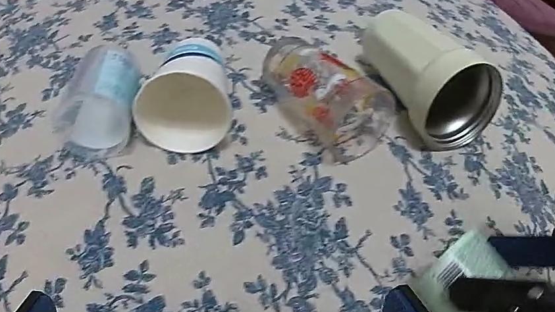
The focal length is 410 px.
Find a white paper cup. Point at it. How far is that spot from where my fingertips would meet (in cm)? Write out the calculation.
Where the fingertips would meet: pixel (220, 284), depth ~ 13.1 cm
White paper cup: pixel (183, 112), depth ~ 29.2 cm
Ahead = object depth - fingertip depth = 29.2 - 13.1 = 16.1 cm
Right of the fingertips ~ -2.7 cm
Down from the fingertips ~ -8.3 cm
Distance = sqrt(ahead**2 + right**2 + down**2) = sqrt(16.1**2 + (-2.7)**2 + (-8.3)**2) = 18.3 cm
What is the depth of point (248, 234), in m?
0.262
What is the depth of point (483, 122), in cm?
31.1
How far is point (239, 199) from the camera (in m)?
0.283
